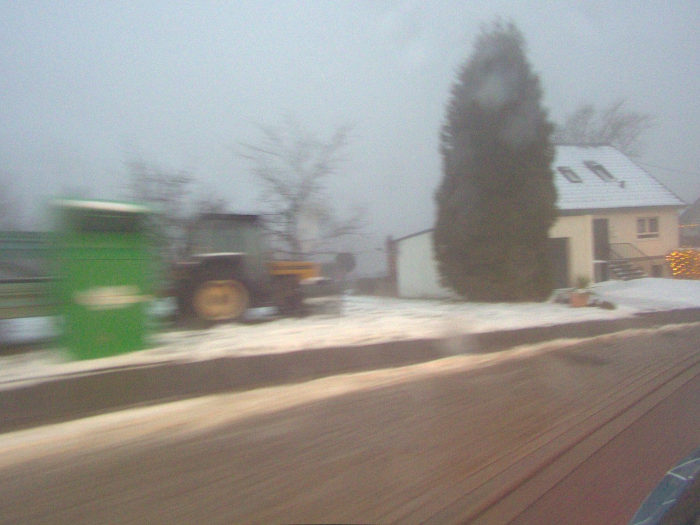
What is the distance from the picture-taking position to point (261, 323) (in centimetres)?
866

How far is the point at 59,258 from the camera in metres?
5.20

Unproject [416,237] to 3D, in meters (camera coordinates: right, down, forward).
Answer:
(3.29, -1.18, 21.66)

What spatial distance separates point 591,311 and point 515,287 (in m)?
3.01

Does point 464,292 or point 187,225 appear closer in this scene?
point 187,225

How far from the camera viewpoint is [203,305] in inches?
326

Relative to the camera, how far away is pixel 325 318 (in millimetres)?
8767

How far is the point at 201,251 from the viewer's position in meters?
8.62

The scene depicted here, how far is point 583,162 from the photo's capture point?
26.4 meters

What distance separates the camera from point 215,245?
28.6 ft

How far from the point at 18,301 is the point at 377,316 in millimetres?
6401

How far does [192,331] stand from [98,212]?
2646 millimetres

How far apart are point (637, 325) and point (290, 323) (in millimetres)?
7231

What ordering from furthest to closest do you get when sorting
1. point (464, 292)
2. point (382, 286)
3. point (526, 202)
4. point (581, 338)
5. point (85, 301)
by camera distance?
point (382, 286) → point (464, 292) → point (526, 202) → point (581, 338) → point (85, 301)

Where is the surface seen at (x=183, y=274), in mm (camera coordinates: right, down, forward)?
(-3362, 227, 8616)

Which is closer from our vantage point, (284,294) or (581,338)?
(581,338)

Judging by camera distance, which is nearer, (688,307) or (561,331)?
(561,331)

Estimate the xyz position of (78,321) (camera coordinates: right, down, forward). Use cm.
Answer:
(-337, 70, 526)

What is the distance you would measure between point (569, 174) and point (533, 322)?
61.9 feet

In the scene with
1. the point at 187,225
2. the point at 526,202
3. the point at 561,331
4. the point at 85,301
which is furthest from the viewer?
the point at 526,202

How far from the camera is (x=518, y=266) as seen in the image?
1403 centimetres

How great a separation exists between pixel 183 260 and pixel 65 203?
430 centimetres

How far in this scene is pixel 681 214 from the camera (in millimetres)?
25467
